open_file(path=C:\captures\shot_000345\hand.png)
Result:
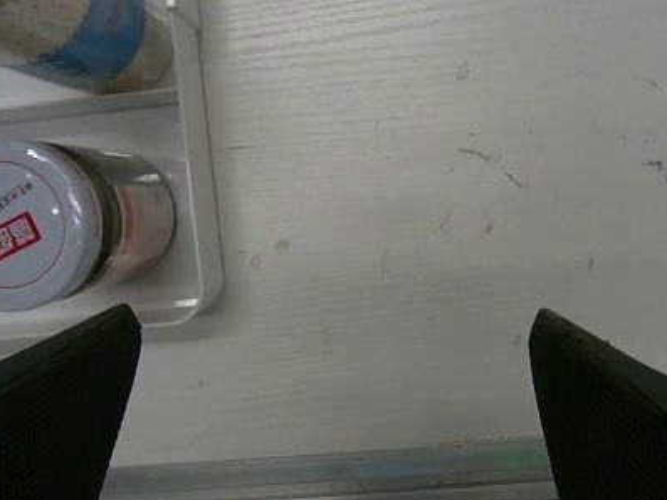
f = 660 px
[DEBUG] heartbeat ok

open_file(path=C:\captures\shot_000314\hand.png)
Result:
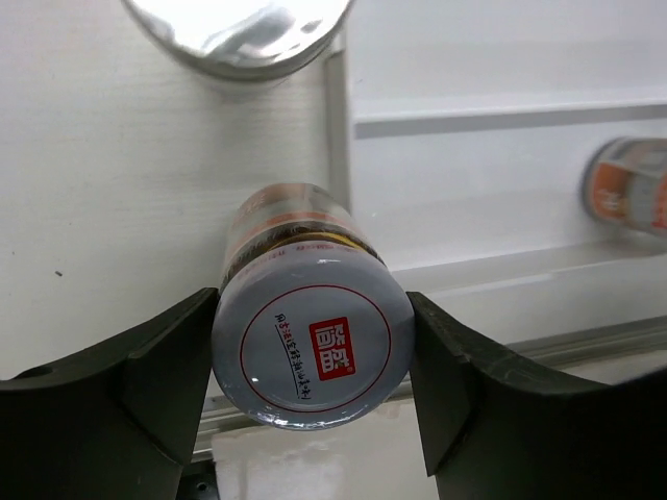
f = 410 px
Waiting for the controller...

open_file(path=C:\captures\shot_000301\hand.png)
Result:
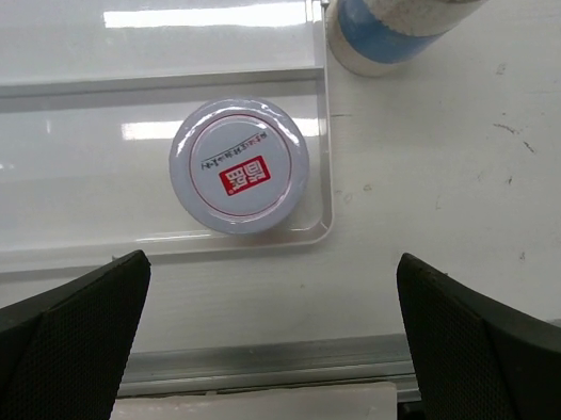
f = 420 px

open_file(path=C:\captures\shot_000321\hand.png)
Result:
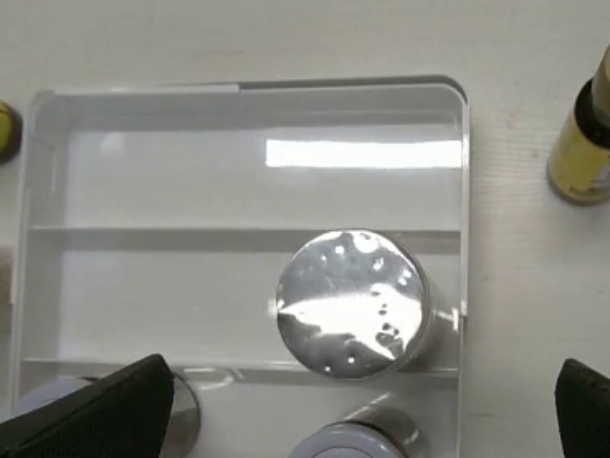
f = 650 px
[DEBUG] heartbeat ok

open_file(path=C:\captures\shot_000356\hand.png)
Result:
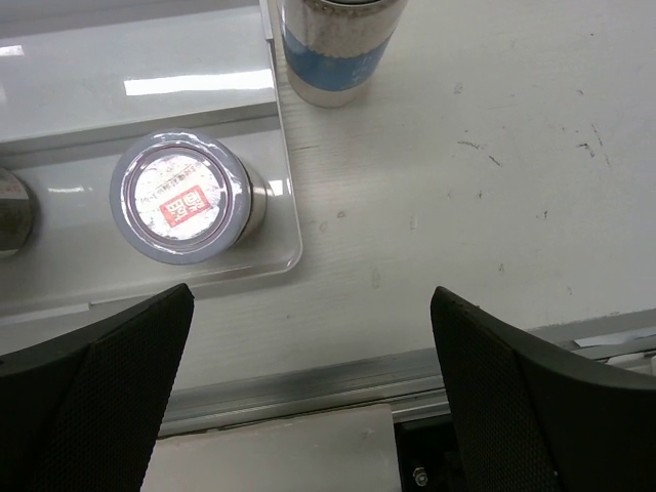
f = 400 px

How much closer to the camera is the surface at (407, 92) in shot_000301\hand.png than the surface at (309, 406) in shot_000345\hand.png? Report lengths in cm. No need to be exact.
5 centimeters
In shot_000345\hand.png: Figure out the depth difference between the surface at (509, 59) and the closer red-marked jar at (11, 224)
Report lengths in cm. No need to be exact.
Approximately 7 centimeters
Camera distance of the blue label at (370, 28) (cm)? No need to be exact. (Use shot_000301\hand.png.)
Approximately 20 centimeters
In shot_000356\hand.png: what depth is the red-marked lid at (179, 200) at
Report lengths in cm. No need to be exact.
Approximately 18 centimeters
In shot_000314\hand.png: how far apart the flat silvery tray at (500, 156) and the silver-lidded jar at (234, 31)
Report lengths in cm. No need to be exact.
Approximately 23 centimeters
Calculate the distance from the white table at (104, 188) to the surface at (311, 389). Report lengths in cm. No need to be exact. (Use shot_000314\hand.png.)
Approximately 18 centimeters
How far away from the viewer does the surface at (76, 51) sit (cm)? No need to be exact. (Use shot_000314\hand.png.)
Approximately 21 centimeters
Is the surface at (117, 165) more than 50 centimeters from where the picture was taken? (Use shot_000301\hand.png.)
Nope
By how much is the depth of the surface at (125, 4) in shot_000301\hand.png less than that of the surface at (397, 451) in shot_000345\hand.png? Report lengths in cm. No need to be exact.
7 centimeters
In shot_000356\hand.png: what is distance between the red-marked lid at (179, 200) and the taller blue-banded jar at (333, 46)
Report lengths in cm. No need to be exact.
Approximately 10 centimeters
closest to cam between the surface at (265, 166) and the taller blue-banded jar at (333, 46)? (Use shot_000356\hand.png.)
The taller blue-banded jar at (333, 46)
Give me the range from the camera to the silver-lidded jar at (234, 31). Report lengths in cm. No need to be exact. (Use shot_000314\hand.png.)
Approximately 9 centimeters
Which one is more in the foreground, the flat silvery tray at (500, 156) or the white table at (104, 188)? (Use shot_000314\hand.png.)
The white table
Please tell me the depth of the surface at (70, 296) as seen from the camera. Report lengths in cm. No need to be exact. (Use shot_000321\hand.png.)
Approximately 44 centimeters
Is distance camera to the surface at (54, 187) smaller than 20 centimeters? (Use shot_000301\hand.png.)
Nope
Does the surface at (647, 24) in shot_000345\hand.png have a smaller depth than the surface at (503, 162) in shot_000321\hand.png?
Yep
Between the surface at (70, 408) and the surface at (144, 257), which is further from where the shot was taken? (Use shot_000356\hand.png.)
The surface at (144, 257)
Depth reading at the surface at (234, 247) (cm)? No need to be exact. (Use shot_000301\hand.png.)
Approximately 28 centimeters
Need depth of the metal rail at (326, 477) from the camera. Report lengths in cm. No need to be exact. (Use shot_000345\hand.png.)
Approximately 33 centimeters
